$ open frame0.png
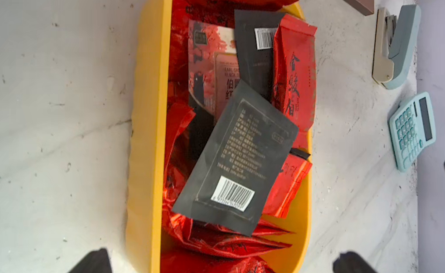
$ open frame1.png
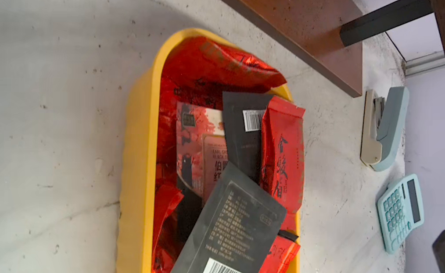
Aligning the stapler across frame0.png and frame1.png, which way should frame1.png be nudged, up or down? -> up
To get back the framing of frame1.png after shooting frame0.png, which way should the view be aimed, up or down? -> up
